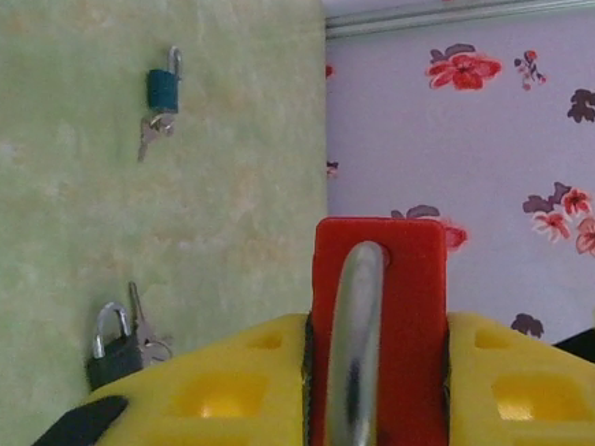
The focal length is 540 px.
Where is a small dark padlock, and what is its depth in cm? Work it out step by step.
Location: (116, 359)
Edge pixels: (91, 348), (135, 337)
Size in the image = √((135 - 91)² + (348 - 337)²) = 45 px
Actual size ≈ 2.2 cm
Distance = focal length · actual size / size in the image = 540 · 2.2 / 45 = 26.4 cm
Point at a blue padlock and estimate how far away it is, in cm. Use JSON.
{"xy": [162, 82], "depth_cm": 33.9}
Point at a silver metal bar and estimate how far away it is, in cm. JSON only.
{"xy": [353, 359], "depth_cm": 6.6}
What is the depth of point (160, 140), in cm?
34.6
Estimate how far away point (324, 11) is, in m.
0.880
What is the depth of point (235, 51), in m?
0.489
